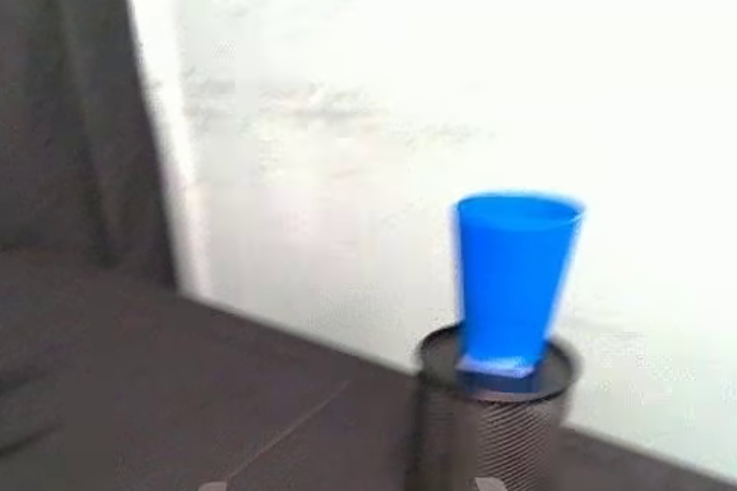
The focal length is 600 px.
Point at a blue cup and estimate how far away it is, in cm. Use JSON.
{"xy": [514, 235], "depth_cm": 27.6}
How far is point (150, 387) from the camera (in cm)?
49.4
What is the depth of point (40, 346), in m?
0.570
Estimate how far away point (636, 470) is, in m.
0.374
